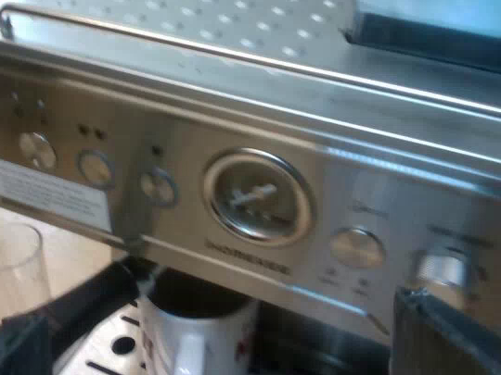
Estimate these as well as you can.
> Someone says the mug is farther from the camera than the round button at 355,247. Are they right?
A: yes
B: no
A
> From a fixed spot the same distance from both, which of the pressure gauge or the round button at 355,247 would need more zoom to fill the frame?
A: the round button
B: the pressure gauge
A
> Shooting from very close at one fixed distance, which of the round button at 355,247 or the pressure gauge would need fewer photos stitched together to cover all of it?
A: the pressure gauge
B: the round button
B
> Would a robot be mistaken if it reported that the round button at 355,247 appears right of the mug in the camera image?
A: no
B: yes
A
> In pixel coordinates where y counts downward from the top row, which of the mug or the pressure gauge has the larger y value?
A: the pressure gauge
B: the mug
B
> Turning the picture a quarter turn clockwise, is the round button at 355,247 then above or below the pressure gauge?
A: below
B: above
A
